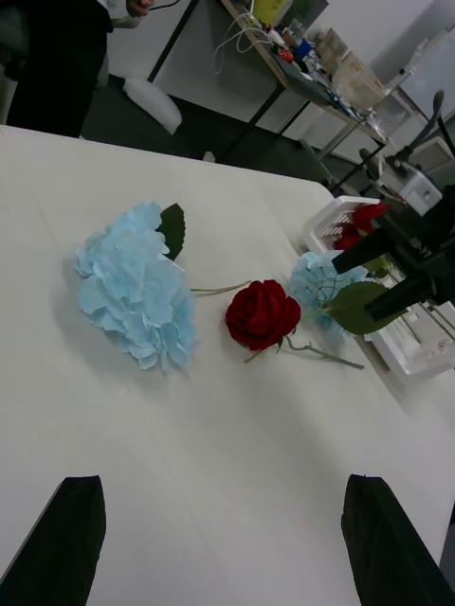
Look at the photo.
Locate a red flower and estimate the distance from the camera (millimeters).
(261, 311), 443 millimeters
